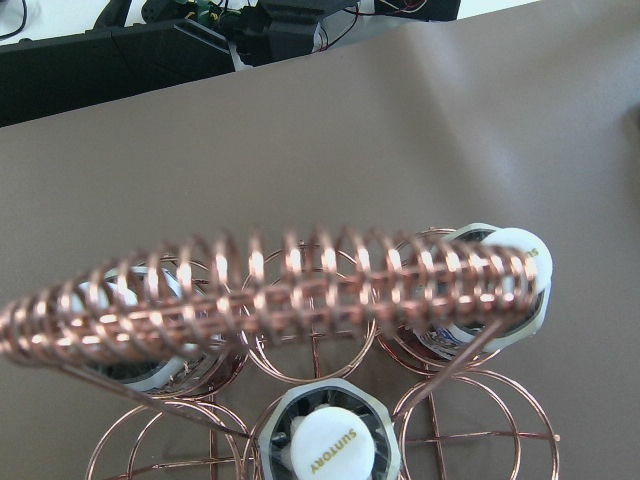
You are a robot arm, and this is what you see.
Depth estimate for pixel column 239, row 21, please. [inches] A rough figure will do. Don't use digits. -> twenty-one inches
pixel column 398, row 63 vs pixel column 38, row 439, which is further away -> pixel column 398, row 63
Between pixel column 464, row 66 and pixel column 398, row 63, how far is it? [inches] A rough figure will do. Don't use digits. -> three inches
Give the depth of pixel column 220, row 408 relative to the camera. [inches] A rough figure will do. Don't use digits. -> fifteen inches
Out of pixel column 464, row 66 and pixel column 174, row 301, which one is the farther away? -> pixel column 464, row 66
